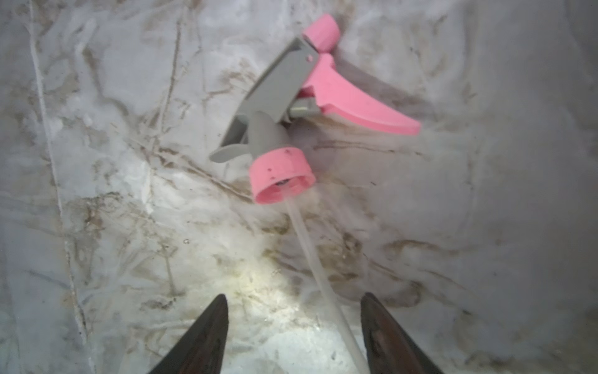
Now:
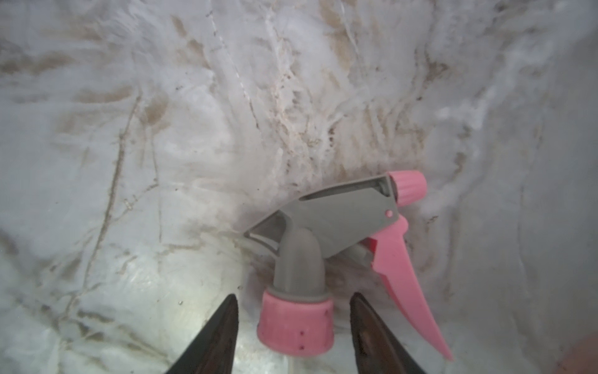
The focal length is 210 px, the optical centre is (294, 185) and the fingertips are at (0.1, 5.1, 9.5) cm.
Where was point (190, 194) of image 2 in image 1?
[222, 51]
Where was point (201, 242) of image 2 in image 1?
[230, 86]
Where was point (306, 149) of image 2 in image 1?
out of view
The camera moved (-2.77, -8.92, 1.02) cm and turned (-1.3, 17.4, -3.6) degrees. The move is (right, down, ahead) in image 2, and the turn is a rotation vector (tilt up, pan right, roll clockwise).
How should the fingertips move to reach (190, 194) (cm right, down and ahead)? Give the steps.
In image 1: (222, 51)
Lens distortion: small
With the camera's turn undone = (222, 51) rotated by (1.3, -17.4, 3.6) degrees = (149, 14)
Parallax in y = 14 - 194 = -180 px
Pixels from centre = 14 - 185 = -171 px
Depth = (focal length * move down - pixels from centre * move ahead) / parallax = (210 * (-8.92) - (-171) * 1.02) / (-180) = (-1873.2 - (-174.42)) / (-180) = -1698.78 / (-180) = 9.4 cm
Right of the camera = (x - centre x) * depth / focal length = (190 - 294) * 9.4 / 210 = -4.7 cm
Down from the camera = (y - centre y) * depth / focal length = (194 - 185) * 9.4 / 210 = 0.4 cm
Offset = (right, down, depth) - fingertips = (-4.7, 0.4, 9.4) - (0.1, 5.1, 9.5) = (-4.8, -4.7, -0.1) cm
Would the fingertips close on that exact spot? no
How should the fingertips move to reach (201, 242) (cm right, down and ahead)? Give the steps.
In image 1: (230, 86)
Lens distortion: small
With the camera's turn undone = (230, 86) rotated by (1.3, -17.4, 3.6) degrees = (157, 58)
Parallax in y = 58 - 242 = -184 px
Pixels from centre = 58 - 185 = -127 px
Depth = (focal length * move down - pixels from centre * move ahead) / parallax = (210 * (-8.92) - (-127) * 1.02) / (-184) = (-1873.2 - (-129.54)) / (-184) = -1743.66 / (-184) = 9.5 cm
Right of the camera ≈ -4.2 cm
Down from the camera ≈ 2.4 cm
Offset = (right, down, depth) - fingertips = (-4.2, 2.4, 9.5) - (0.1, 5.1, 9.5) = (-4.3, -2.7, 0.0) cm
Would the fingertips close on that exact spot? no
